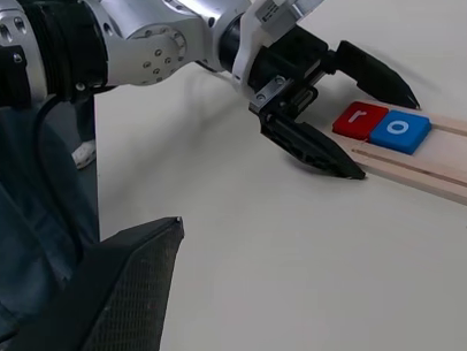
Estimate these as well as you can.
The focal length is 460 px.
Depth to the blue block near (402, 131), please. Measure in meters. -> 0.297 meters
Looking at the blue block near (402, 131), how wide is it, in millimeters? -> 32 millimeters
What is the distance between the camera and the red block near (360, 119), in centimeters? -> 32.3 centimeters
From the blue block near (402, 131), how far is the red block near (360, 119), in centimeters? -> 3.7 centimeters
